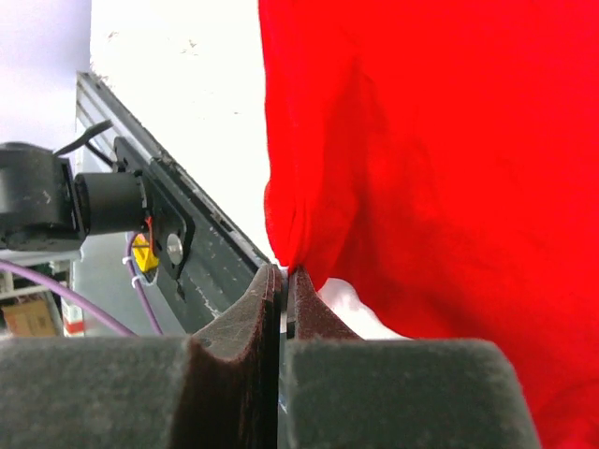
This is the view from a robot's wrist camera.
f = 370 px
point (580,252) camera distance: 12.7 cm
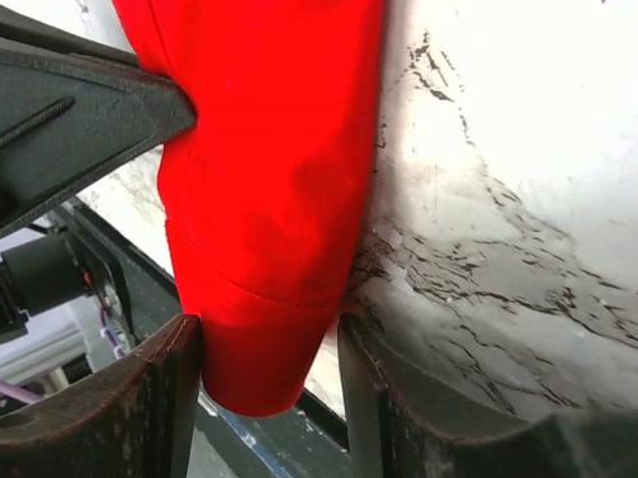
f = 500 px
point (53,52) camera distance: 14.1 cm
